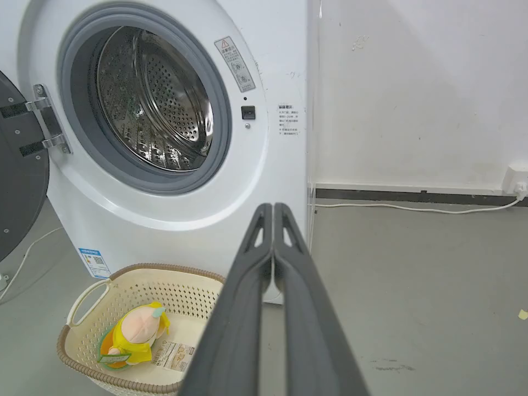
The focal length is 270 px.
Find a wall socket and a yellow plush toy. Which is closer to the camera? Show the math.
Wall socket: at (523, 174), depth ≈ 84.2 cm
Yellow plush toy: at (142, 326), depth ≈ 49.9 cm
Comparison: 49.9 < 84.2
Closer: yellow plush toy
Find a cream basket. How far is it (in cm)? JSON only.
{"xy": [181, 286], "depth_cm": 61.7}
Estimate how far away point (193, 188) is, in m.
0.540
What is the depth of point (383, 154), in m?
0.940
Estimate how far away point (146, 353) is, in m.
0.510
